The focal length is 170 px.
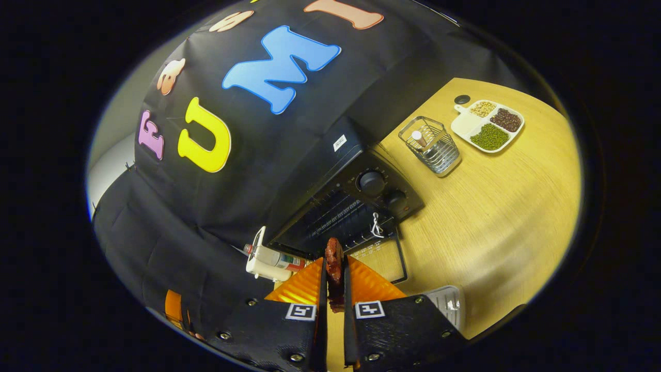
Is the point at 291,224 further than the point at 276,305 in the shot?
Yes

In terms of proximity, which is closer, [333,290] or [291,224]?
[333,290]

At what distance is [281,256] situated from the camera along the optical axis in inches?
16.87

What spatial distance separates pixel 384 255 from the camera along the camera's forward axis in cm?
26.9

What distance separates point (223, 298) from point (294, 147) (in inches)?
46.70

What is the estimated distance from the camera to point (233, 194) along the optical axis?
67.4cm

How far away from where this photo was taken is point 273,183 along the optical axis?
2.125ft

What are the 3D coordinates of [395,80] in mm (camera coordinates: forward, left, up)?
(386, -195, 385)

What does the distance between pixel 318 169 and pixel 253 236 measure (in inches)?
31.17

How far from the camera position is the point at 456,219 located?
212mm

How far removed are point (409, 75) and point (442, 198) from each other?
0.448 metres

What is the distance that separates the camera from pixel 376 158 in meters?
0.211

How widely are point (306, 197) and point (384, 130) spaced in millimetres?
395

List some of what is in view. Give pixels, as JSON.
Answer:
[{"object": "black oven", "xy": [356, 206]}]

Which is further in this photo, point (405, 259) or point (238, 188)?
point (238, 188)

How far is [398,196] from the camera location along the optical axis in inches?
9.69

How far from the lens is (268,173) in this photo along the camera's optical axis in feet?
2.030

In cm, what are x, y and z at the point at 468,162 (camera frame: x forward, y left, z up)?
(23.4, -25.7, 5.9)
